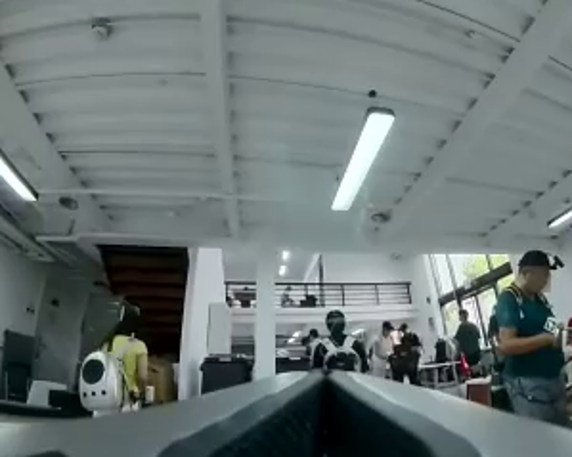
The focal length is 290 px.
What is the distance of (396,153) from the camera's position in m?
2.521

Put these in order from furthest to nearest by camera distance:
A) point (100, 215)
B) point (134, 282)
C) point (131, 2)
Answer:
1. point (134, 282)
2. point (100, 215)
3. point (131, 2)

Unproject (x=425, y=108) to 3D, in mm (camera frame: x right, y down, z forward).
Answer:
(1084, -970, 2024)

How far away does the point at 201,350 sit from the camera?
3.945 m

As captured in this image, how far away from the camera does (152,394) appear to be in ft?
8.511

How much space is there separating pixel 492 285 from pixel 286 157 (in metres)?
4.986

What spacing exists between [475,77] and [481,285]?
15.383 ft

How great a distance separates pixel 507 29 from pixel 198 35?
199.1 centimetres

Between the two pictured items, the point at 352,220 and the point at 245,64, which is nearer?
the point at 245,64

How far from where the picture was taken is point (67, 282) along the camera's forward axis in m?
4.506

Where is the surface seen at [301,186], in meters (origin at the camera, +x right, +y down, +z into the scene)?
(0.158, -0.446, 3.038)

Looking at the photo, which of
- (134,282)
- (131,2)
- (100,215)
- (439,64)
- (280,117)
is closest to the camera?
(131,2)

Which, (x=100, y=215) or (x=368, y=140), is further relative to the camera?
(x=100, y=215)

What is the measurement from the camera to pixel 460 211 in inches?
135.58

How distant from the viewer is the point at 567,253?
12.166ft

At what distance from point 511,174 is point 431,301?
328.6 centimetres

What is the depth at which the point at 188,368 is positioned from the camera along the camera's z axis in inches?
126.77

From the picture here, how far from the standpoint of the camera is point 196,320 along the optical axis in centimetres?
372.7

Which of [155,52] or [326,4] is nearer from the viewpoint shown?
[326,4]

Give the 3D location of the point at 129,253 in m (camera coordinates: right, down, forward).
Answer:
(-2.284, 0.353, 4.029)

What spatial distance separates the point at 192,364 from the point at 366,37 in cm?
377.1

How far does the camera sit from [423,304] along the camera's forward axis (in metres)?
5.311

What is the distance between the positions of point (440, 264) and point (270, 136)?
4.899 meters
